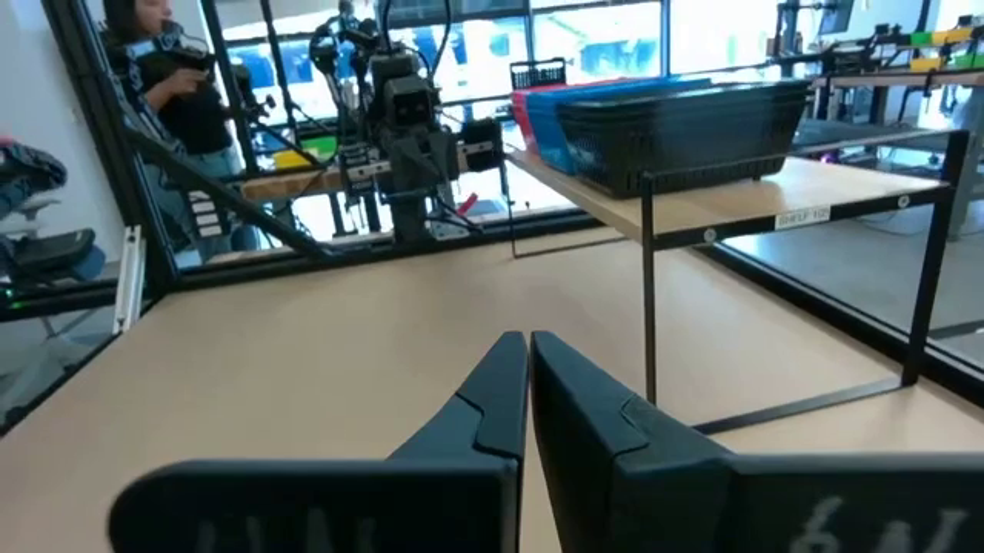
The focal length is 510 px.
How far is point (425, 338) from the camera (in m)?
0.500
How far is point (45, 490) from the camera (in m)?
0.351
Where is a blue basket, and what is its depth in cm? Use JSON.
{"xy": [538, 102], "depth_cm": 48.0}
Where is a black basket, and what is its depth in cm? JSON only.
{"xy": [695, 139], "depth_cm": 34.9}
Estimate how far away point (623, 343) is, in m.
0.453
